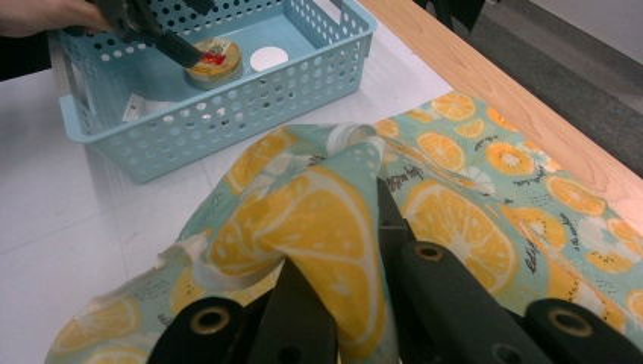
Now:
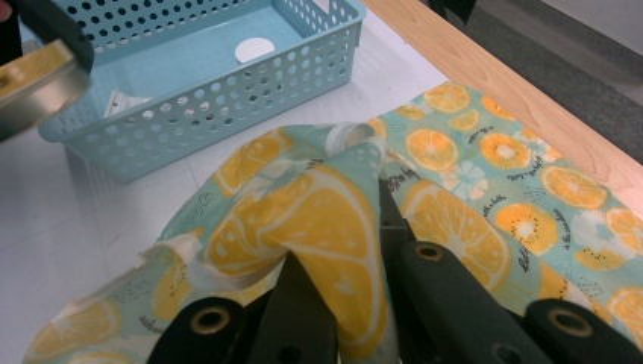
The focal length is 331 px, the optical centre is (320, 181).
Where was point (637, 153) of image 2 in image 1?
[639, 164]
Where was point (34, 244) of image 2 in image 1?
[56, 240]
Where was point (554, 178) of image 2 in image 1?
[557, 186]
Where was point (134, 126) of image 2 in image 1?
[154, 130]
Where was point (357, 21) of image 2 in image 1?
[367, 34]
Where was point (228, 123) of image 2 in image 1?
[242, 128]
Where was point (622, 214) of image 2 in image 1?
[620, 224]
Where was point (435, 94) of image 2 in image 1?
[442, 102]
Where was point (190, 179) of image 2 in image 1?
[204, 181]
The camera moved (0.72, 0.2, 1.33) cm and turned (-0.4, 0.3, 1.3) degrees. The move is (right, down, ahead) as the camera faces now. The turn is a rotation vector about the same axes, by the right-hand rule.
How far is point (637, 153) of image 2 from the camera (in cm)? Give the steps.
In image 1: (639, 164)
Lens distortion: small
With the camera's turn undone = (639, 164) rotated by (0.4, -0.3, -1.3) degrees = (635, 155)
Disparity in x = 635 - 637 = -2 px, too small to triangulate
Depth ≈ 109.4 cm
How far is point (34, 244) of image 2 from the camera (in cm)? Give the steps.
In image 1: (56, 240)
Lens distortion: small
With the camera's turn undone = (56, 240) rotated by (0.4, -0.3, -1.3) degrees = (55, 244)
Disparity in x = 55 - 34 = 21 px
Pixels from centre = 55 - 320 = -265 px
Depth = (focal length · move right - pixels from centre · move ahead) / disparity = (331 · 0.72 - (-265) · 1.33) / 21 = (238.32 - (-352.45)) / 21 = 590.77 / 21 = 28.1 cm
